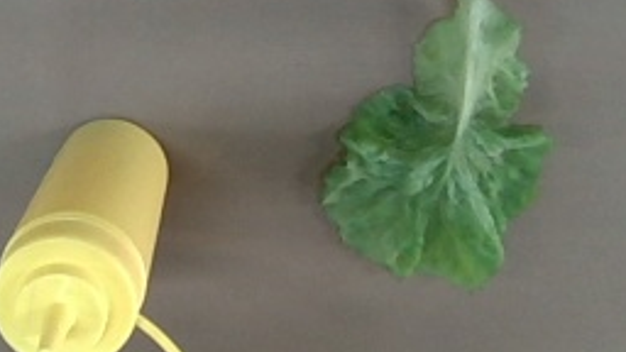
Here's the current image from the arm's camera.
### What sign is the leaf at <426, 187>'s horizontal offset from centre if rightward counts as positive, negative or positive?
positive

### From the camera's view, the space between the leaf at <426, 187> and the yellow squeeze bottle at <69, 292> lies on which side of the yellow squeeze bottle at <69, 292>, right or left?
right

